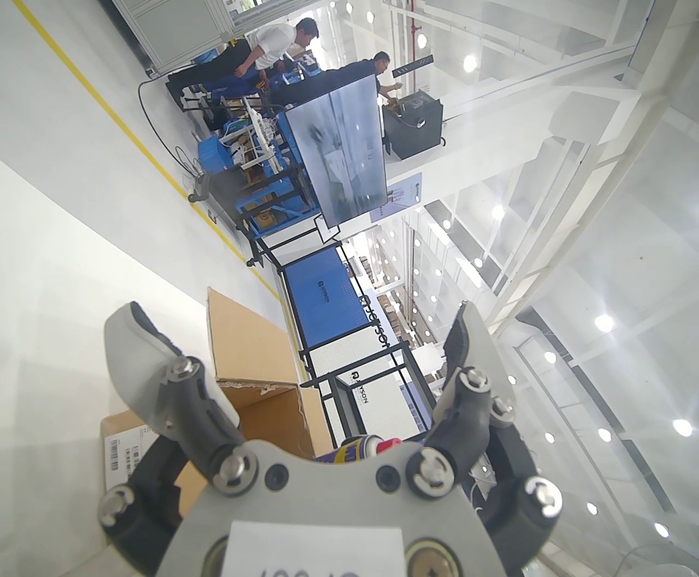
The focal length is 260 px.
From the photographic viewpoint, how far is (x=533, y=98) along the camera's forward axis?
3398mm

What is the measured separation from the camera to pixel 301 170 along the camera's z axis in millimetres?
2621

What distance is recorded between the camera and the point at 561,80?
3.412m

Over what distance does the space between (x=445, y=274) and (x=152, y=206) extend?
8.294 metres

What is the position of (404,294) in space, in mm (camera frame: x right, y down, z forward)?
(2304, 50, 8576)

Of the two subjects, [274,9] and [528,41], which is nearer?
[274,9]

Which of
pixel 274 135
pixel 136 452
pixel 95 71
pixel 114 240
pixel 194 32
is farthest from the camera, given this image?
pixel 274 135

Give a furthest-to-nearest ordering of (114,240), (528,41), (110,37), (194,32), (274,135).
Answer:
(528,41) > (274,135) > (194,32) > (110,37) > (114,240)

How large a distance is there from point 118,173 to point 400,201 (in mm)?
3395

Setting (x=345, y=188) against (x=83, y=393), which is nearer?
(x=83, y=393)

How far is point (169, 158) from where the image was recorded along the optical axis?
2166 mm

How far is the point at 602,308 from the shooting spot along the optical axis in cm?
624.3

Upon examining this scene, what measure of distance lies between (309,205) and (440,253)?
6.330m

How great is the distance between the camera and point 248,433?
0.549 metres

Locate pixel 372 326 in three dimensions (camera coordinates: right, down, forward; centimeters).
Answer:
(50.0, 43.6, 344.4)

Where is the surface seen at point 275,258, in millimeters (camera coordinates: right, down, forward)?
(-902, -539, 4027)

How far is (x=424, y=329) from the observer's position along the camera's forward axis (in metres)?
8.850

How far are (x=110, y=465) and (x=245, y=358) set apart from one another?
190 millimetres

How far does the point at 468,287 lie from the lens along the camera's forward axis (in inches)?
330.93

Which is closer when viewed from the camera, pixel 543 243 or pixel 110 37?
pixel 110 37

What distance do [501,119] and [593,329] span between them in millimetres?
6634

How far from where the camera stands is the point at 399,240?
26.560 feet

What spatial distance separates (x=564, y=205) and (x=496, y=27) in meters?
4.452
